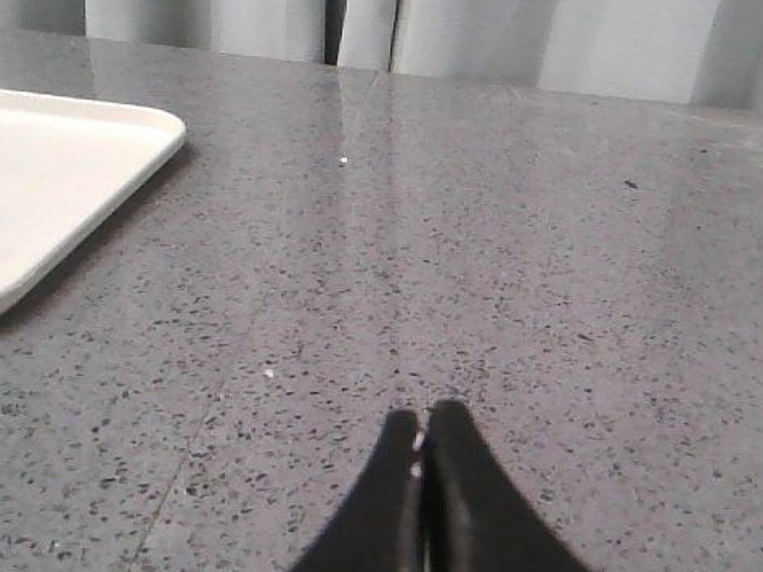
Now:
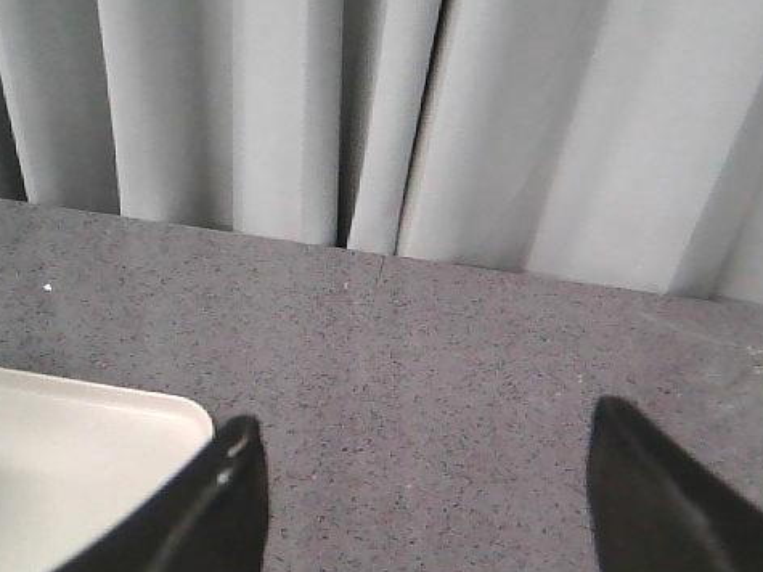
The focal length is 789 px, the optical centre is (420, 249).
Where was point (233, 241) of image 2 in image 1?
[209, 58]
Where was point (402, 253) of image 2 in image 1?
[396, 71]
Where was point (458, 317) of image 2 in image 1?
[463, 105]
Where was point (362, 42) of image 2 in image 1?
out of view
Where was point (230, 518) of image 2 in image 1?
on the gripper
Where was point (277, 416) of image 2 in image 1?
[260, 146]
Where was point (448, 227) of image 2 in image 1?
[447, 35]
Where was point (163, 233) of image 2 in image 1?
[133, 50]
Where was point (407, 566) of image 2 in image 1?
[421, 234]
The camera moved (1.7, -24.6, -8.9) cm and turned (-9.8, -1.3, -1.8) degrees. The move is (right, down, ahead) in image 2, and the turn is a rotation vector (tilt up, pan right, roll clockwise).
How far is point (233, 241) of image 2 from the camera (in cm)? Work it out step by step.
In image 1: (209, 58)
Lens distortion: small
Without the rotation = (209, 58) rotated by (9.8, 1.3, 1.8) degrees = (225, -98)
Disparity in y = -98 - 241 = -339 px
Pixels from centre = -98 - 249 = -347 px
Depth = (focal length * move down - pixels from centre * move ahead) / disparity = (789 * (-24.6) - (-347) * (-8.9)) / (-339) = (-19409.4 - 3088.3) / (-339) = -22497.7 / (-339) = 66.4 cm
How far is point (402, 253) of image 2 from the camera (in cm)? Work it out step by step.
In image 1: (396, 71)
Lens distortion: small
Without the rotation = (396, 71) rotated by (9.8, 1.3, 1.8) degrees = (421, -78)
Disparity in y = -78 - 253 = -331 px
Pixels from centre = -78 - 249 = -327 px
Depth = (focal length * move down - pixels from centre * move ahead) / disparity = (789 * (-24.6) - (-327) * (-8.9)) / (-331) = (-19409.4 - 2910.3) / (-331) = -22319.7 / (-331) = 67.4 cm
